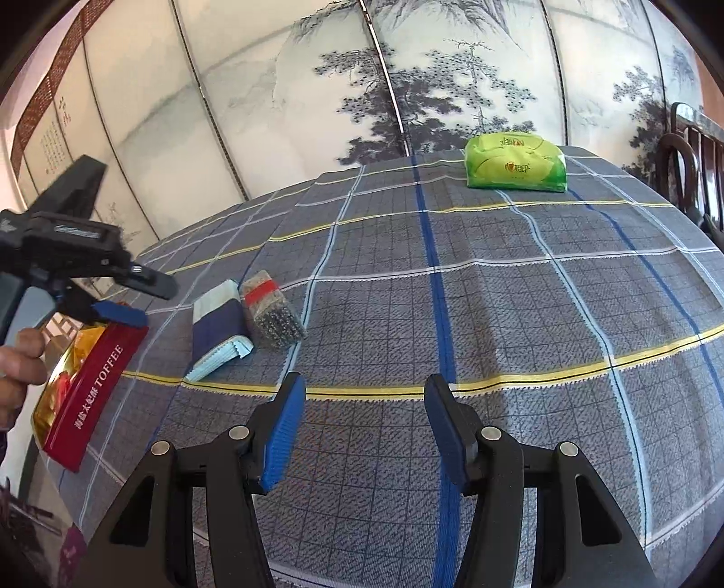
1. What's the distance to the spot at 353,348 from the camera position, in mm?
That's 183 mm.
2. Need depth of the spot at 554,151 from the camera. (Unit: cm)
I'd say 25.0 cm.
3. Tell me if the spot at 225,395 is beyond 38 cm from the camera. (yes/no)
no
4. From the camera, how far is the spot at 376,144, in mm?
624 mm, roughly.
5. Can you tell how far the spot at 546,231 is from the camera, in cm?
I'd say 21.7 cm.
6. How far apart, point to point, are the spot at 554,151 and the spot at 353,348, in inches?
Close to 13.5 in.
